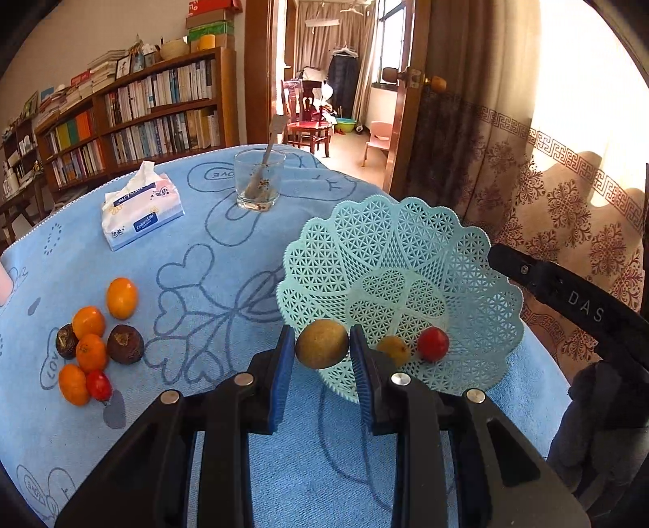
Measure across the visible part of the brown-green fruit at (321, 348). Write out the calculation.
Actual span ≈ 2.5 cm
Edges: (321, 319), (321, 368)
Span in the image = 368 − 319 = 49 px
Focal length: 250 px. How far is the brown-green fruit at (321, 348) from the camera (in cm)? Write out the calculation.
Depth = focal length × actual span / span in the image = 250 × 2.5 / 49 = 12.8 cm
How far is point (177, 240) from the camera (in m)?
0.282
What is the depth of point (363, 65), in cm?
322.7
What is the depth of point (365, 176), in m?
2.400
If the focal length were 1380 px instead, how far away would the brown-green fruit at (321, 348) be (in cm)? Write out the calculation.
Depth = focal length × actual span / span in the image = 1380 × 2.5 / 49 = 70.4 cm
